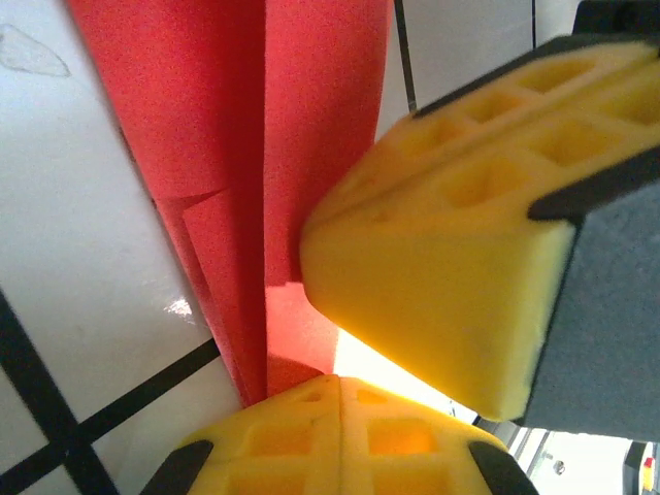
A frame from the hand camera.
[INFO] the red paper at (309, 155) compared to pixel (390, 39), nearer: the red paper at (309, 155)
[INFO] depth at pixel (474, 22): 13.1 centimetres
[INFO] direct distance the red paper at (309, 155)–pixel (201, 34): 2.5 centimetres
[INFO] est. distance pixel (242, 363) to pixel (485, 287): 4.8 centimetres
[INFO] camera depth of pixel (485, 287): 4.9 centimetres
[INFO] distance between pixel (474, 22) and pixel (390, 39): 4.9 centimetres
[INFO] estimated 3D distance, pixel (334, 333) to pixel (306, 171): 3.6 centimetres
